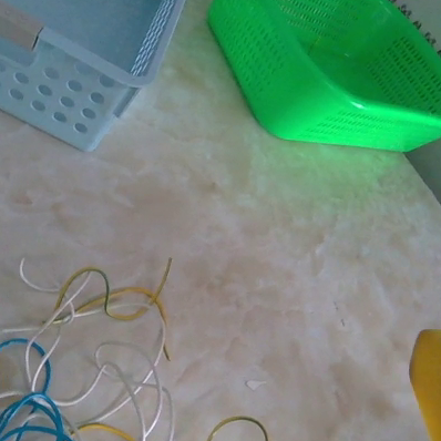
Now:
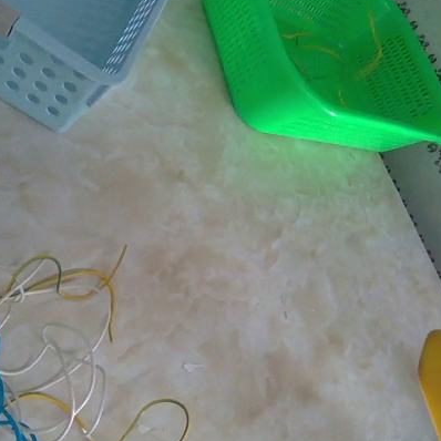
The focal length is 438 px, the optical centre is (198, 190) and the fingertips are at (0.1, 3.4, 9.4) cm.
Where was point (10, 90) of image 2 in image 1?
[36, 111]
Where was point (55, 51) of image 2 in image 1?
[82, 57]
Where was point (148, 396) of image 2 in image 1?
[215, 418]
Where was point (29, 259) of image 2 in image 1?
[73, 275]
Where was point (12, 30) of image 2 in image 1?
[37, 41]
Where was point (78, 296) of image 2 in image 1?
[127, 316]
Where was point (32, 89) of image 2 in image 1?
[58, 106]
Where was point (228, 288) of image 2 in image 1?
[279, 298]
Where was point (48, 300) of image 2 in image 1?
[97, 322]
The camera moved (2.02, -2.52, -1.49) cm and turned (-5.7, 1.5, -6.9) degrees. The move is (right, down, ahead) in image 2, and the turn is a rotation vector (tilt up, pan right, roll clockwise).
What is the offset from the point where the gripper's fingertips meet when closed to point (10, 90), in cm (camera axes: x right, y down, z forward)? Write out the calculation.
Match in image 1: (36, 111)
Lens distortion: small
With the camera's turn undone = (36, 111) rotated by (5.7, -1.5, 6.9) degrees = (32, 44)
Shift in y = 44 - 90 = -46 px
Pixels from centre = 44 - 190 = -146 px
Depth = (focal length × move down - pixels from centre × move ahead) / shift = (438 × (-2.52) - (-146) × (-1.49)) / (-46) = (-1103.76 - 217.54) / (-46) = -1321.3 / (-46) = 28.7 cm
Right of the camera ≈ -12.5 cm
Down from the camera ≈ -6.7 cm
From the fingertips = (right, down, depth) - fingertips = (-12.5, -6.7, 28.7) - (0.1, 3.4, 9.4) = (-12.6, -10.1, 19.3) cm
Between the fingers? no
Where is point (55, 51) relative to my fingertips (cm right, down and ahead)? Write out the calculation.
Match in image 1: (82, 57)
Lens distortion: small
With the camera's turn undone = (82, 57) rotated by (5.7, -1.5, 6.9) degrees = (85, -8)
Shift in y = -8 - 51 = -59 px
Pixels from centre = -8 - 190 = -198 px
Depth = (focal length × move down - pixels from centre × move ahead) / shift = (438 × (-2.52) - (-198) × (-1.49)) / (-59) = (-1103.76 - 295.02) / (-59) = -1398.78 / (-59) = 23.7 cm
Right of the camera = (x - centre x) × depth / focal length = (55 - 198) × 23.7 / 438 = -7.7 cm
Down from the camera = (y - centre y) × depth / focal length = (51 - 190) × 23.7 / 438 = -7.5 cm
From the fingertips = (right, down, depth) - fingertips = (-7.7, -7.5, 23.7) - (0.1, 3.4, 9.4) = (-7.8, -10.9, 14.3) cm
Between the fingers? no
